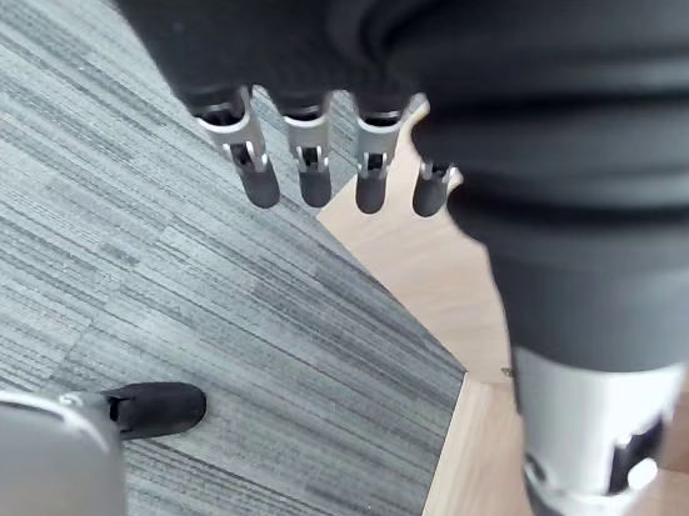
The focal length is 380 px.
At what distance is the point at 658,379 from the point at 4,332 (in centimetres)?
62.8

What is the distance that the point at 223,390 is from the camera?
55.3 cm

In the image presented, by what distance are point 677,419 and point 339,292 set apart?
487 millimetres

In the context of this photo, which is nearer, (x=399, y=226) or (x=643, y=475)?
(x=643, y=475)

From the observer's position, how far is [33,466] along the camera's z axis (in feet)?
0.564

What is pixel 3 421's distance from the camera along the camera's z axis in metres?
0.174

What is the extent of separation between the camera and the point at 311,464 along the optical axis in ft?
1.879

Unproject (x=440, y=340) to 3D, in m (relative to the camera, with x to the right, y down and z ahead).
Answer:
(0.169, 0.145, 0.646)

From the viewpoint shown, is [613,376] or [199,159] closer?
[613,376]

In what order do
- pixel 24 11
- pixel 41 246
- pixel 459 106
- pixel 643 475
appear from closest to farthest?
1. pixel 459 106
2. pixel 643 475
3. pixel 41 246
4. pixel 24 11

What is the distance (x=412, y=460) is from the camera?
0.633 meters

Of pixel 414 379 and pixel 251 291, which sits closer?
pixel 251 291

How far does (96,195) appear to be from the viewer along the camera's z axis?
0.558 meters

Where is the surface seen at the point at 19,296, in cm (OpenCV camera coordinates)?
(-40.1, 4.9, 49.5)

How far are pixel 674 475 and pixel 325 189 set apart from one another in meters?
0.813

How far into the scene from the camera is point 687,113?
0.035 meters

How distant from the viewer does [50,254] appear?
519 millimetres

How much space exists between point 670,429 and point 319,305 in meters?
0.513

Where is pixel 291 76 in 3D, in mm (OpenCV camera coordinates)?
(-9, -32, 68)

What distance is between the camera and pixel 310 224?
0.668 m

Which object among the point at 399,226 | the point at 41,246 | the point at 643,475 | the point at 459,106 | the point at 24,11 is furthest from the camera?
the point at 24,11

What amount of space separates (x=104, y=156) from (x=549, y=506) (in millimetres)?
659

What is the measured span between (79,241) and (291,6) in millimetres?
593
